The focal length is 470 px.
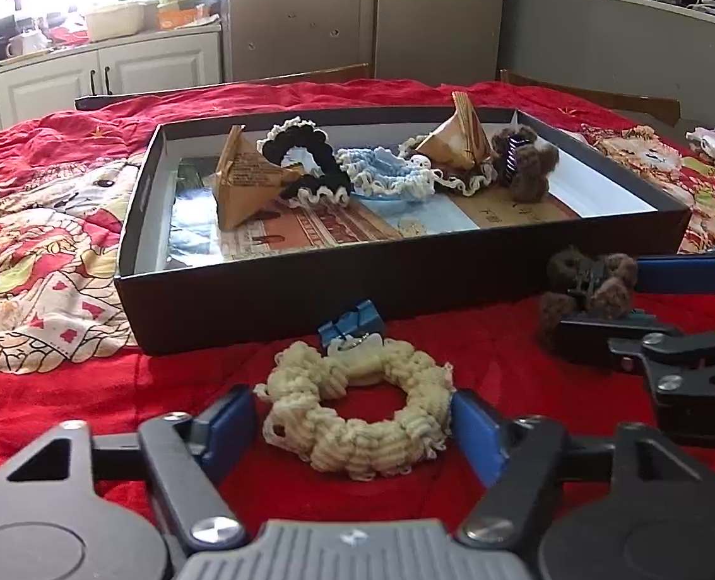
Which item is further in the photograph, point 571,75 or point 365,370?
point 571,75

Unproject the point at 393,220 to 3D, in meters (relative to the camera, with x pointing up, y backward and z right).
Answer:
(0.041, -0.277, 0.021)

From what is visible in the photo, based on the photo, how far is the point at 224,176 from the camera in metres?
0.251

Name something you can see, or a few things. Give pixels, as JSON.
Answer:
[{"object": "cream scrunchie", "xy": [357, 410]}]

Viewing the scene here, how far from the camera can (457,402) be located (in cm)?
13.8

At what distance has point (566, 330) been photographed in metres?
0.176

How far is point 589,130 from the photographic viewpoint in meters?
0.499

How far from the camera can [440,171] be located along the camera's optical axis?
1.009 ft

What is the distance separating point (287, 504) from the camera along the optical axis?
0.135m

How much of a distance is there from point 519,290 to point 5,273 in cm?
29.4

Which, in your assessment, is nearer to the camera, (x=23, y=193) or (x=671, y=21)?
(x=23, y=193)

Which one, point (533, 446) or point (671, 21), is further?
point (671, 21)

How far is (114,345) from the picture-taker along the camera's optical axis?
0.186 m

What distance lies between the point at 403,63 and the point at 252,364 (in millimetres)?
1433

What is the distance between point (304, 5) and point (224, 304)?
132.2 cm

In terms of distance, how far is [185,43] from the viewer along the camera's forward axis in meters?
1.442

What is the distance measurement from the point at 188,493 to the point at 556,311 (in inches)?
6.58

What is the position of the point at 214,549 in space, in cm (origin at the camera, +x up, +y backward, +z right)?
(-3.7, -5.7, -2.0)
